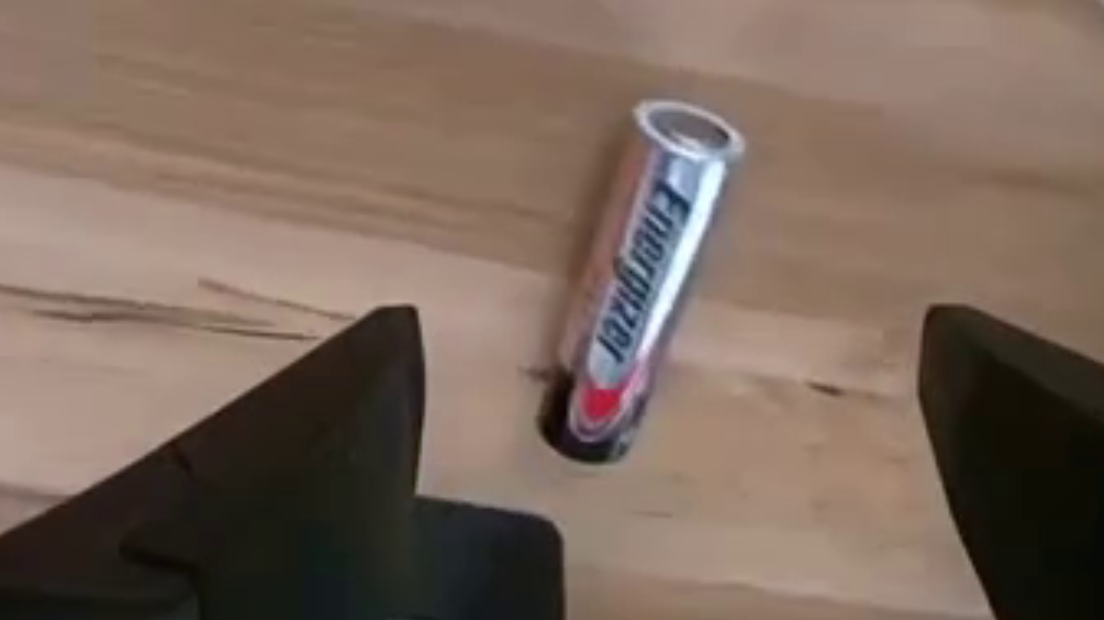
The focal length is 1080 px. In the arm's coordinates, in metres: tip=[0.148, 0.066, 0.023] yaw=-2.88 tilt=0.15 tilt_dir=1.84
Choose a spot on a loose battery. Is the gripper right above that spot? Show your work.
Loose battery: at (634, 328)
Where the gripper would land: (673, 202)
Gap right in the picture ≈ -0.004 m
Gap up in the picture ≈ -0.020 m
Picture right, in the arm's axes = (cos(yaw), sin(yaw)) = (cos(-2.88), sin(-2.88)) = (-0.966, -0.259)
Picture up, in the arm's axes = (-sin(yaw), cos(yaw)) = (0.259, -0.966)
Move = gap right × picture right + gap up × picture up = -0.004 × (-0.966, -0.259) + (-0.020) × (0.259, -0.966) = (-0.001, 0.020) m
New position = tip + move = (0.148, 0.066) + (-0.001, 0.020) = (0.147, 0.086) m
Distance to move = √((-0.001)² + 0.020²) = 0.02002 m
Lined up (within 0.02 m)? 0.02002 ≥ 0.02, so no
